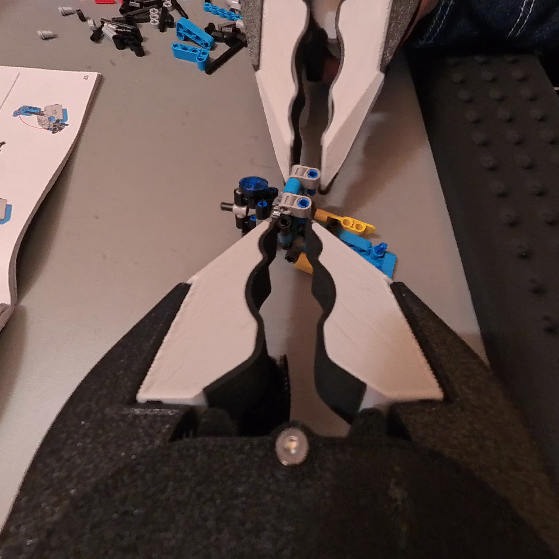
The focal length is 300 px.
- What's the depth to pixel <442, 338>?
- 0.076 m
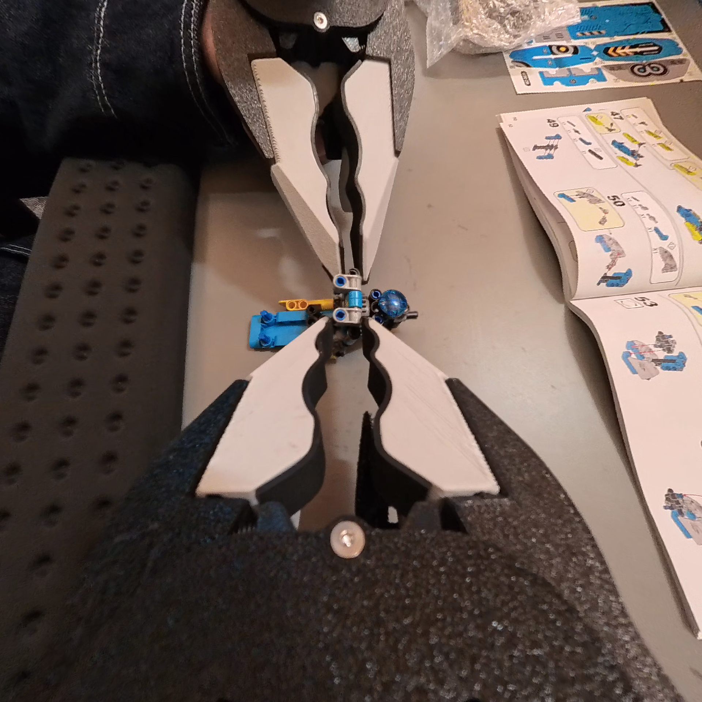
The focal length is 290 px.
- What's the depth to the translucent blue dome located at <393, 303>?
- 0.164 m
